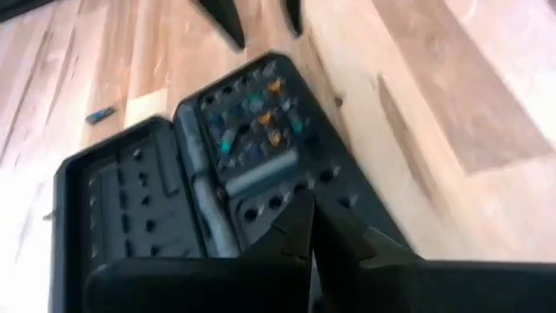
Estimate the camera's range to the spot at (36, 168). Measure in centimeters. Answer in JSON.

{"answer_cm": 24.3}

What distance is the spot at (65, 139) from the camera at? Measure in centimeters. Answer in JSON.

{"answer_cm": 25.2}

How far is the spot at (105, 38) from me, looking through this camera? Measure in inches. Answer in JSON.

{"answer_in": 12.2}

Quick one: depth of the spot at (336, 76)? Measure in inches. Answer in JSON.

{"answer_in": 8.1}

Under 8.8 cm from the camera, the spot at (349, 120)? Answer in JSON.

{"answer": false}

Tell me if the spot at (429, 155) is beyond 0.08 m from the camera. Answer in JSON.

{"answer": true}

